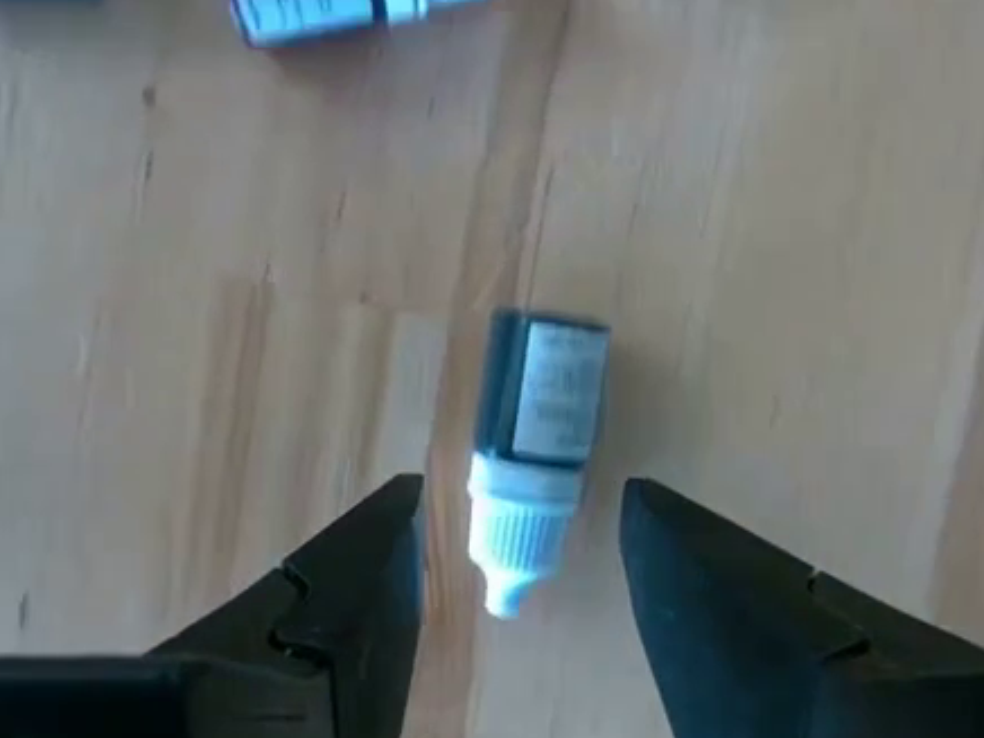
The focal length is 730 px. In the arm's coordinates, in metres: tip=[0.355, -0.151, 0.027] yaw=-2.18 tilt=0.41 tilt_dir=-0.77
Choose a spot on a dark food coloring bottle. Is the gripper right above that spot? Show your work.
Dark food coloring bottle: at (545, 391)
Going straight down, the gripper lands at: (536, 514)
Error right in the picture ≈ 0.001 m
Error up in the picture ≈ 0.018 m
Picture right, in the arm's axes = (cos(yaw), sin(yaw)) = (cos(-2.18), sin(-2.18)) = (-0.572, -0.820)
Picture up, in the arm's axes = (-sin(yaw), cos(yaw)) = (0.820, -0.572)
Move = error right × picture right + error up × picture up = 0.001 × (-0.572, -0.820) + 0.018 × (0.820, -0.572) = (0.014, -0.011) m
Target = tip + move = (0.355, -0.151) + (0.014, -0.011) = (0.369, -0.162) m
Distance to move = √(0.014² + (-0.011)²) = 0.018 m
Lined up (within 0.02 m)? 0.018 < 0.02, so yes
